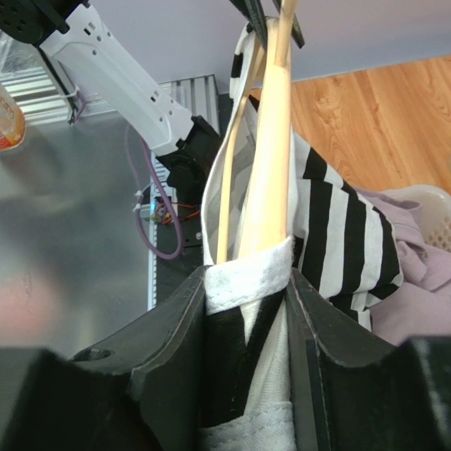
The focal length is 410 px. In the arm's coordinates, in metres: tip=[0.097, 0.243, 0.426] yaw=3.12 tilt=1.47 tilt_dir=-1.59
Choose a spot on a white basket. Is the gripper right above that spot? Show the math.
White basket: pixel (447, 229)
Where the gripper would land: (244, 274)
Error right in the picture ~ 0.223 m
Error up in the picture ~ 0.213 m
Picture right, in the arm's axes = (cos(yaw), sin(yaw)) = (cos(3.12), sin(3.12)) = (-1.000, 0.022)
Picture up, in the arm's axes = (-sin(yaw), cos(yaw)) = (-0.022, -1.000)
Move = error right * picture right + error up * picture up = 0.223 * (-1.000, 0.022) + 0.213 * (-0.022, -1.000) = (-0.228, -0.208) m
New position = tip + move = (0.097, 0.243) + (-0.228, -0.208) = (-0.131, 0.035) m
Distance to move = sqrt((-0.228)**2 + (-0.208)**2) = 0.309 m
Lined up (within 0.02 m)? 0.309 >= 0.02, so no
